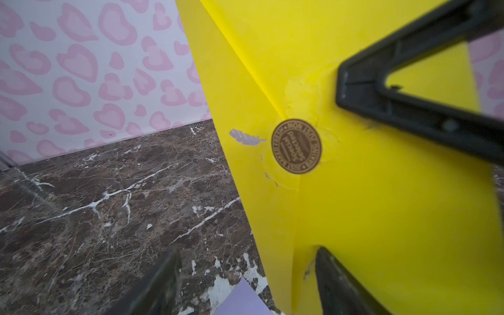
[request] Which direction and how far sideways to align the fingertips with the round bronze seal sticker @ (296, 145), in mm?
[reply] 20 right
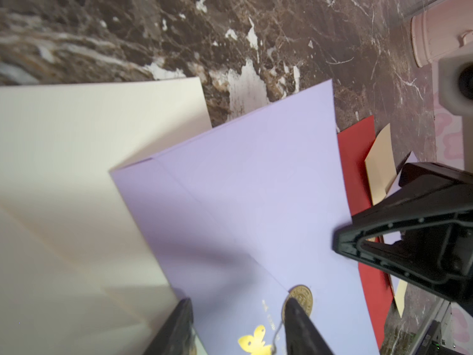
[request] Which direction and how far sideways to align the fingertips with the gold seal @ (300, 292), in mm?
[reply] 39 right
